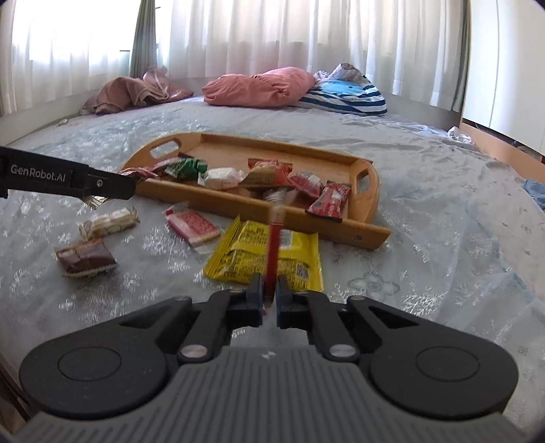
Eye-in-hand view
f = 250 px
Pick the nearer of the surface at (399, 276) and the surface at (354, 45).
the surface at (399, 276)
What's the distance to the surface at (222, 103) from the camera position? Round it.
roughly 42 inches
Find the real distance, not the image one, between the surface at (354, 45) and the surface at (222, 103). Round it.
roughly 39 inches
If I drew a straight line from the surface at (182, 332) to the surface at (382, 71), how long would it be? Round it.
roughly 70 inches
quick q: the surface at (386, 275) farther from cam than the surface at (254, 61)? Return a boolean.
false
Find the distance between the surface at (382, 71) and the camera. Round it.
roughly 53 inches
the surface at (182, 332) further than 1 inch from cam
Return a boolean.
true
